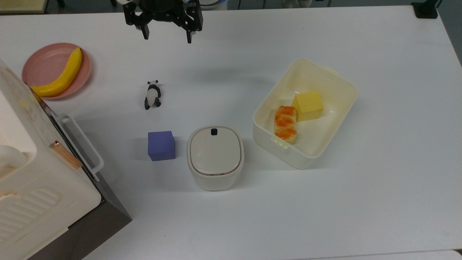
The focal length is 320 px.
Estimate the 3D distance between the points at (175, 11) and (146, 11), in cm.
5.7
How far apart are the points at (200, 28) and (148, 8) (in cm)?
11.2
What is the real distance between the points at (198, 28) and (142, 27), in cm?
11.5
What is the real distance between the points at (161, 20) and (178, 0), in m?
0.067
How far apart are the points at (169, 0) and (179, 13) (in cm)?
5.2
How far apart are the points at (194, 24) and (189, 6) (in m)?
0.039
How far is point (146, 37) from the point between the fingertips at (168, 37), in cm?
4.5
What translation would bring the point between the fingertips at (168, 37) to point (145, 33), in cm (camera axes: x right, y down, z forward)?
-4.4, -0.2, -1.8
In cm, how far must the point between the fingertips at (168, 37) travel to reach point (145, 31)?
4.9
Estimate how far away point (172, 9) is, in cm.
60.1
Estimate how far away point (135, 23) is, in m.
0.650
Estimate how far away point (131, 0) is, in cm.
60.0
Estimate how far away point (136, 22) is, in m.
0.649
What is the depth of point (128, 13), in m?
0.617
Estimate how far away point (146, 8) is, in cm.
57.2
